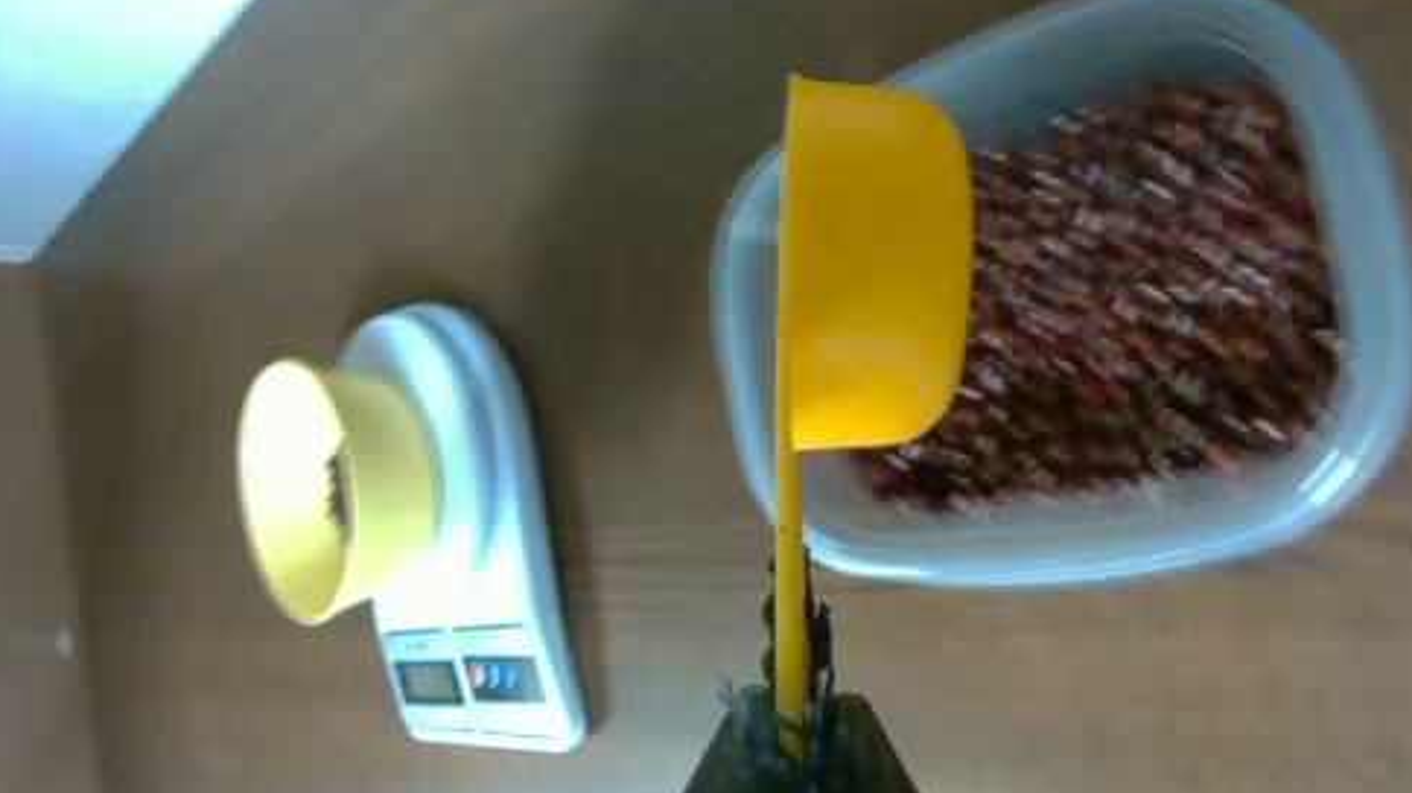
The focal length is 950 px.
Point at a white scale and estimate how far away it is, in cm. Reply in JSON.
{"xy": [471, 628], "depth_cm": 46.0}
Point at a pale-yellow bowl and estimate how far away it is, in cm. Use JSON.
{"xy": [348, 482], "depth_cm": 39.6}
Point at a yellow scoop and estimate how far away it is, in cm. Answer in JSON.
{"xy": [873, 167], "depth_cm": 14.1}
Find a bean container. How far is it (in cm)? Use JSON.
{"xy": [1159, 27], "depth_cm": 19.0}
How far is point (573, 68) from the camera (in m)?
0.42
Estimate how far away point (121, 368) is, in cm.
86.0
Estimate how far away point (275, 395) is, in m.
0.45
